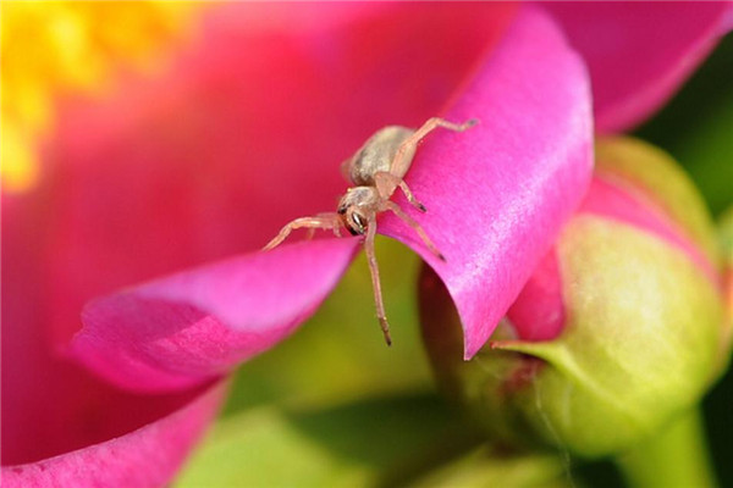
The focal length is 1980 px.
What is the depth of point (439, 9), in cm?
14.8
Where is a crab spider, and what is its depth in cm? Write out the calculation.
Pixel: (375, 195)
Opposite edges: (378, 317), (434, 117)
Span in the image = sqrt((434 - 378)^2 + (317 - 117)^2) = 208 px
Actual span: about 1.3 cm
Distance = focal length * actual span / span in the image = 1980 * 1.3 / 208 = 12.4 cm
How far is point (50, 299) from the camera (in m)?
0.154
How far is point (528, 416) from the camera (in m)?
0.123
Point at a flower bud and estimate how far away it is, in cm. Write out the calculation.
Pixel: (599, 319)
Opposite edges: (496, 436), (699, 197)
Span in the image = sqrt((699 - 496)^2 + (436 - 197)^2) = 314 px
Actual span: about 2.0 cm
Distance = focal length * actual span / span in the image = 1980 * 2.0 / 314 = 12.6 cm
